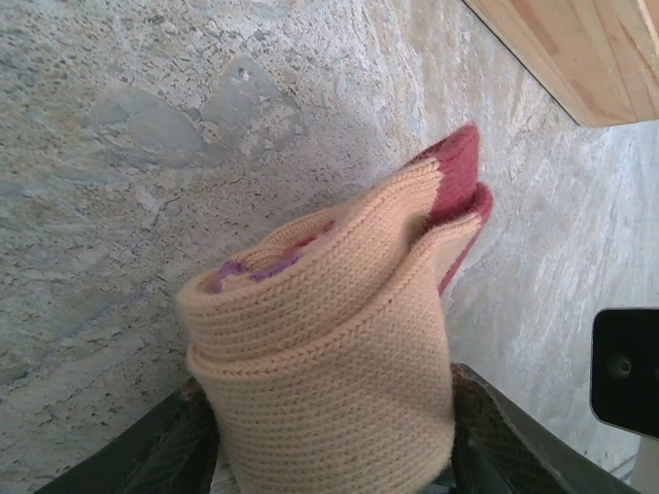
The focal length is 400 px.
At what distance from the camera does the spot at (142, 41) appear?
8.5 cm.

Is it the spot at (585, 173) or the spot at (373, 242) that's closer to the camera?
The spot at (373, 242).

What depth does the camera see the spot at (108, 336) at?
8.5 cm.

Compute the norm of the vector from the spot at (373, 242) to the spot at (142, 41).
6.5 cm.

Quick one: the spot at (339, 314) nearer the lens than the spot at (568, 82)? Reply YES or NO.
YES.

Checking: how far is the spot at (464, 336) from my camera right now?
18.0 cm.

